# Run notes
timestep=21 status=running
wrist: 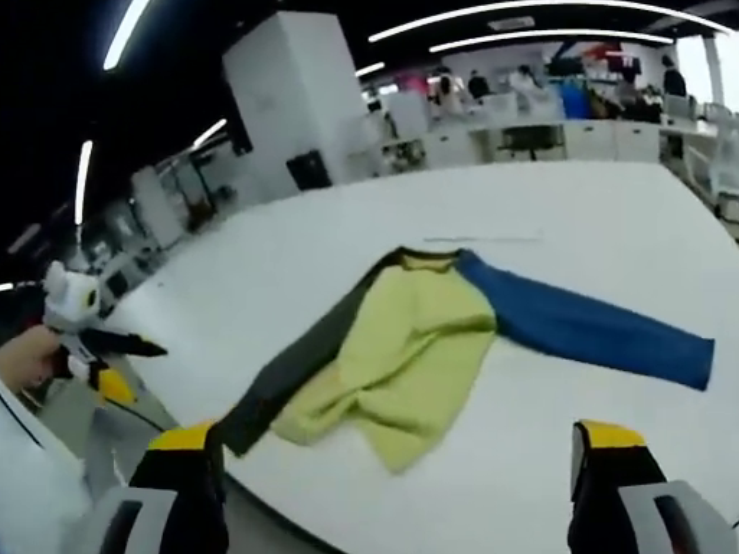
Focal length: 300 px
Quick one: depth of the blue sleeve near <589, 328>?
1.0 feet or so.
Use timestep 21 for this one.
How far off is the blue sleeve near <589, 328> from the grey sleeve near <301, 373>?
The distance is about 1.3 feet.
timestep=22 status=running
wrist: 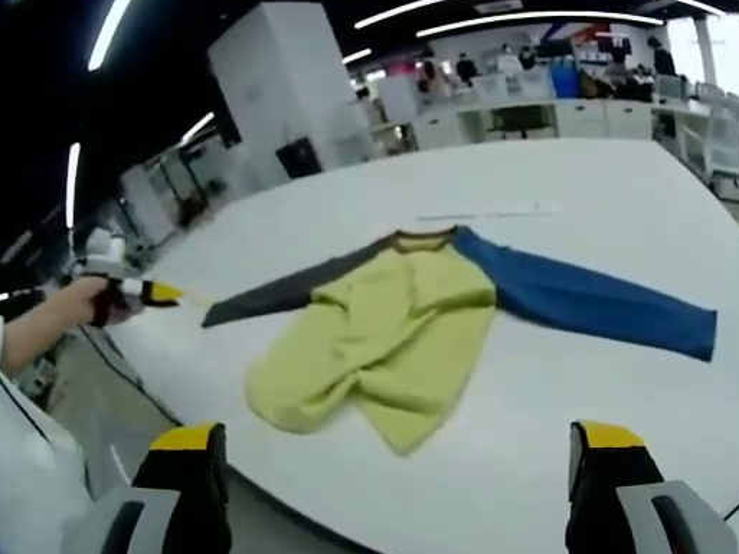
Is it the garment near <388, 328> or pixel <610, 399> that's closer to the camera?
Pixel <610, 399>.
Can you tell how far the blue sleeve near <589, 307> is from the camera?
It's roughly 1.0 feet from the lens.
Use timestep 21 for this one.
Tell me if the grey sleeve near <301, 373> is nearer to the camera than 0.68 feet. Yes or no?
no
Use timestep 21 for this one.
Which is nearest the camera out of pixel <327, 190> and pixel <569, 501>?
That would be pixel <569, 501>.
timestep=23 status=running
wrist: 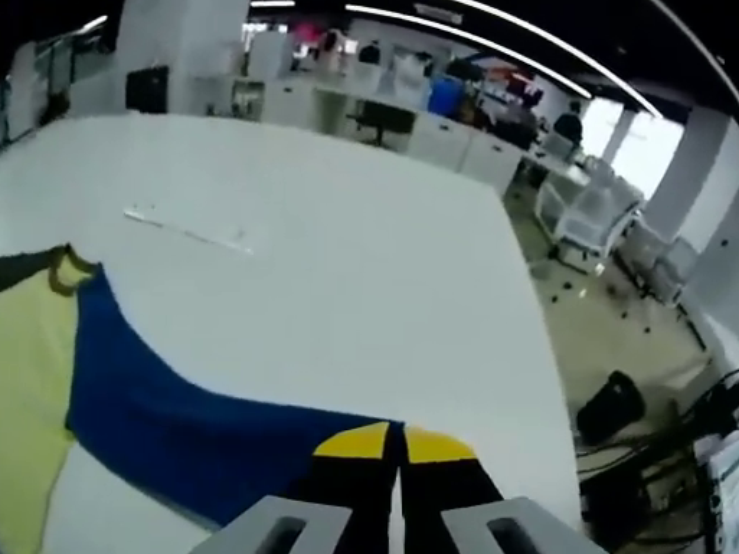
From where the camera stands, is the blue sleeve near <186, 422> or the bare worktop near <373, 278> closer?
The blue sleeve, by the look of it.
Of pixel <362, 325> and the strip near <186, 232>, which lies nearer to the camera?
Pixel <362, 325> is nearer the lens.
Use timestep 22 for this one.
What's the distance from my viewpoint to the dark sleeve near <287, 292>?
It's about 1.9 feet away.
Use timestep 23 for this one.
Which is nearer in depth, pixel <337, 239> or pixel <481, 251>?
pixel <337, 239>
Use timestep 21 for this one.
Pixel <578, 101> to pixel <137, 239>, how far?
Best guess: 24.2 feet.
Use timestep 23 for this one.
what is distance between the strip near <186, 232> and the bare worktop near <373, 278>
Straight line: 1.0 feet.
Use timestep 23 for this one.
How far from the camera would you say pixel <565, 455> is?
Pixel <565, 455> sits about 0.8 feet away.
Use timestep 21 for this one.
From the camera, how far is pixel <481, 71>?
It's about 19.5 feet away.
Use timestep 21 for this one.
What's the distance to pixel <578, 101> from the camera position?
Roughly 5.3 feet from the viewpoint.
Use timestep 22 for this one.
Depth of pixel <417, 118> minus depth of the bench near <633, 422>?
About 6.9 feet.
